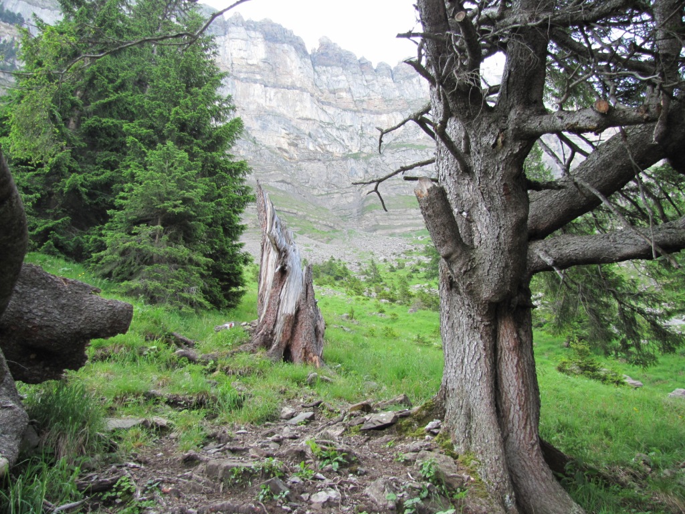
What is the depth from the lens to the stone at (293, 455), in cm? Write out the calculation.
Edges: (276, 456), (304, 446)
Real size across the view ≈ 24.7 cm
Apparent size = √((304 − 276)² + (456 − 446)²) = 30 px
Focal length ≈ 380 px
Depth = focal length × real size ÷ apparent size = 380 × 24.7 ÷ 30 = 312.9 cm
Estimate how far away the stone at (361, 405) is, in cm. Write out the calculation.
Edges: (348, 408), (371, 409)
Real size across the view ≈ 29.3 cm
Apparent size = √((371 − 348)² + (409 − 408)²) = 23 px
Depth = focal length × real size ÷ apparent size = 380 × 29.3 ÷ 23 = 484.1 cm
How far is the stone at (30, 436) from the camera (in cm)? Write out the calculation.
Edges: (33, 424), (23, 453)
Real size across the view ≈ 20.3 cm
Apparent size = √((33 − 23)² + (453 − 424)²) = 31 px
Depth = focal length × real size ÷ apparent size = 380 × 20.3 ÷ 31 = 248.8 cm
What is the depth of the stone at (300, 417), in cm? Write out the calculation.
Edges: (287, 423), (314, 413)
Real size across the view ≈ 34.2 cm
Apparent size = √((314 − 287)² + (423 − 413)²) = 29 px
Depth = focal length × real size ÷ apparent size = 380 × 34.2 ÷ 29 = 448.1 cm
